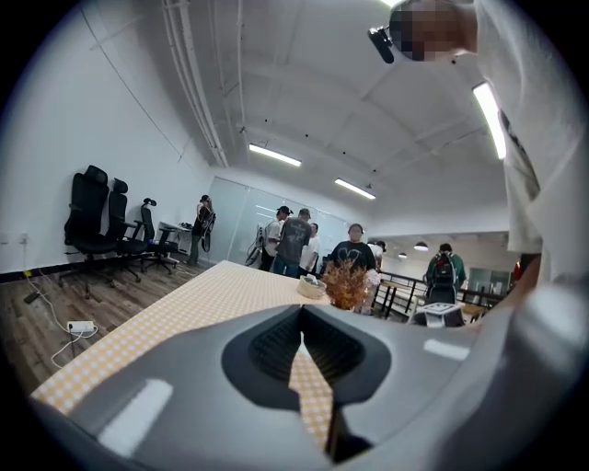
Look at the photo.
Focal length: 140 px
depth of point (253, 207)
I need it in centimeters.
It's roughly 362.8 centimeters from the lens.
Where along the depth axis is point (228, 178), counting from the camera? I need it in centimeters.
Point (228, 178) sits about 348.2 centimeters away.
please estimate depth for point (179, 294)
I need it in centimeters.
About 35.0 centimeters.
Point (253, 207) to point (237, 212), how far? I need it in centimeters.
Around 43.8 centimeters, point to point.
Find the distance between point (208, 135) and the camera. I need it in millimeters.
That's 2129 millimeters.
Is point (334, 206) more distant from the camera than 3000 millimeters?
Yes
